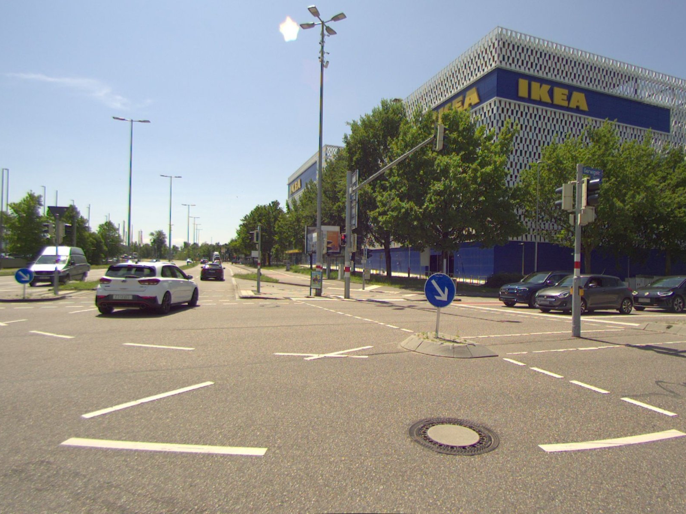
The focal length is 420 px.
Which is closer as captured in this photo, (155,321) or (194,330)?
(194,330)

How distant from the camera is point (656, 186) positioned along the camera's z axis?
3589 cm

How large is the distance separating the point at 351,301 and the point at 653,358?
39.4 ft

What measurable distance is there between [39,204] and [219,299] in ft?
196

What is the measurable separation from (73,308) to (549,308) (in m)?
16.4

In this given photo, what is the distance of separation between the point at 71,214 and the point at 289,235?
3804cm

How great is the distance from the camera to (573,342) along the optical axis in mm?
7821

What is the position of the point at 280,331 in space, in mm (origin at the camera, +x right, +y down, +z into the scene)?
(-1288, 1482, 8763)

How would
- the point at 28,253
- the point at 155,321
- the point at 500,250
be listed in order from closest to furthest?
the point at 155,321 → the point at 500,250 → the point at 28,253

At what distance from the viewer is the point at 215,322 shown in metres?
10.1

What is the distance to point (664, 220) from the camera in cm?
3437

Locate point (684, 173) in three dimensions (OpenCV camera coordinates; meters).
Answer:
(28.40, -6.65, 33.72)

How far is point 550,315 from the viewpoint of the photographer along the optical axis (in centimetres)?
1272

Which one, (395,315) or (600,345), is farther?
(395,315)

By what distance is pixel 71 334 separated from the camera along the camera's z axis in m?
8.37

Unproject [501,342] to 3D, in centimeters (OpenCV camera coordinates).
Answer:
(293, 153, 765)

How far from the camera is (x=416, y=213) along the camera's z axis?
3321 centimetres

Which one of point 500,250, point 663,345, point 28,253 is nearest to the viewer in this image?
point 663,345

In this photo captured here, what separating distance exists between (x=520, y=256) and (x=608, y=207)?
11.8 meters

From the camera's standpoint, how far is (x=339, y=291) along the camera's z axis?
24.0 meters

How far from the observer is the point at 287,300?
16723 millimetres

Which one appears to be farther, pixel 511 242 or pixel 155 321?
pixel 511 242

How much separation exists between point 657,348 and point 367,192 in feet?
119
